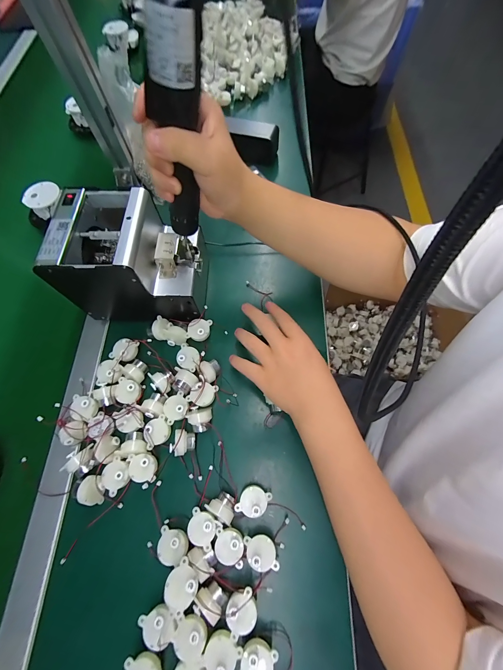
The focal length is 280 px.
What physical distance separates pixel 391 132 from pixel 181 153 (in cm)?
181.0

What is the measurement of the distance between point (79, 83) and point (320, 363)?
1.766ft

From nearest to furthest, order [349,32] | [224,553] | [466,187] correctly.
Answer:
1. [224,553]
2. [349,32]
3. [466,187]

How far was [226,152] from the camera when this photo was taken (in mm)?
265

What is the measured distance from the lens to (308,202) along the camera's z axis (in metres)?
0.331

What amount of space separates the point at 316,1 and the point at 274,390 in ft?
5.066

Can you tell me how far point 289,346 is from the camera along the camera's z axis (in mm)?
355

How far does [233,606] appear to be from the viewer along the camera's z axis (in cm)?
28.6

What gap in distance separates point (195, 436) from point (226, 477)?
0.067 m

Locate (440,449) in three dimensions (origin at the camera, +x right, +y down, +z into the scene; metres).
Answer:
(0.200, 0.121, 0.292)

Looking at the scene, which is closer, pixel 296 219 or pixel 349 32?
pixel 296 219

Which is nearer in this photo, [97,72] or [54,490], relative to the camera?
[54,490]

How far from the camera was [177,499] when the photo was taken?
349mm

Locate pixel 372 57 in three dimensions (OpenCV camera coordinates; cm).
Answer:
(38.7, -88.5, 87.7)

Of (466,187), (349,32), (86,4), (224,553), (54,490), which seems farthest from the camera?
(466,187)

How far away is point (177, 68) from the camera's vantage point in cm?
19.5

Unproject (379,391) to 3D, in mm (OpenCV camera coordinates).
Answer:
(243, 109, 525)

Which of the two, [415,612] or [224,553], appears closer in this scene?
[415,612]

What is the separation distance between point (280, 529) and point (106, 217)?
0.480 m

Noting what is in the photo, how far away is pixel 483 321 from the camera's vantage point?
0.277 metres

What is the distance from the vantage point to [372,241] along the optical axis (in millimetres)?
347

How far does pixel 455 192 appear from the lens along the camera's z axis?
1.894 meters

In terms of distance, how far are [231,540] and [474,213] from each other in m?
2.536
